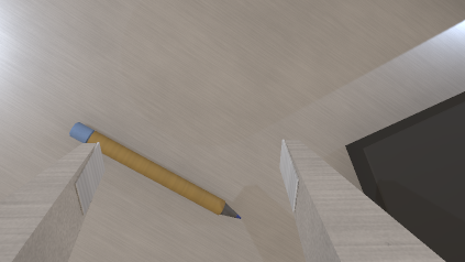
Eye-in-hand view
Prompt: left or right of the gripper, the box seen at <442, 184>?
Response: Right

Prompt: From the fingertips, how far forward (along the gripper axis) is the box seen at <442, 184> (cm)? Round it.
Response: 5 cm

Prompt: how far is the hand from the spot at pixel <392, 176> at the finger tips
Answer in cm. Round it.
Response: 15 cm

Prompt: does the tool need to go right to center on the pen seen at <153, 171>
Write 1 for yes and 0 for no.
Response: 0

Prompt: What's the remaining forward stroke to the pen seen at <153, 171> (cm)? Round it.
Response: 4 cm

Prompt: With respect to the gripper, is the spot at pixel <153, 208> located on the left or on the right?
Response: Left

